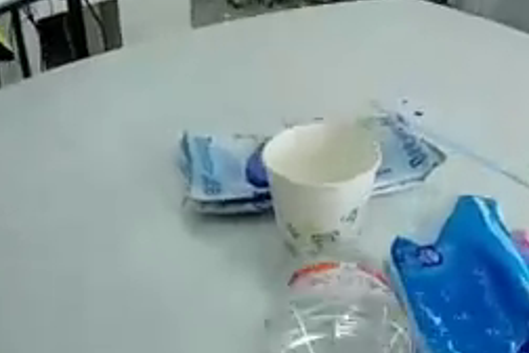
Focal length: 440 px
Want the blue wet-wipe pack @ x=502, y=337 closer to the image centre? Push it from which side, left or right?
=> right
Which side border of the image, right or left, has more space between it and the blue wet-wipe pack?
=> left
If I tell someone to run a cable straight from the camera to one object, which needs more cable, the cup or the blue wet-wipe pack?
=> the cup
